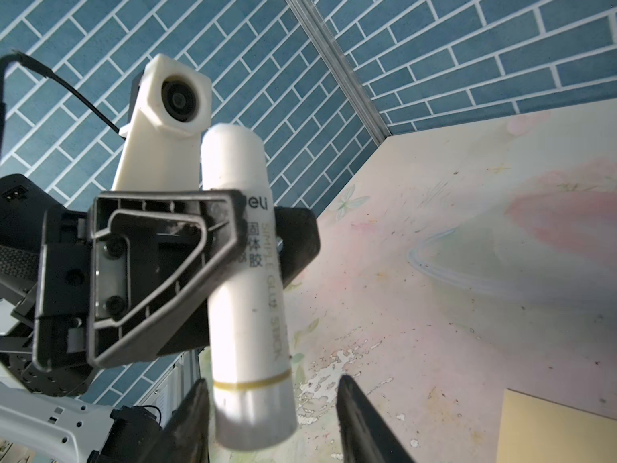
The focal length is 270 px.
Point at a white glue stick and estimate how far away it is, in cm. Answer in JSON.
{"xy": [256, 420], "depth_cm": 7.0}
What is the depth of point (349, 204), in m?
0.619
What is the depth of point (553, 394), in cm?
21.4
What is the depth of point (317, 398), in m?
0.357
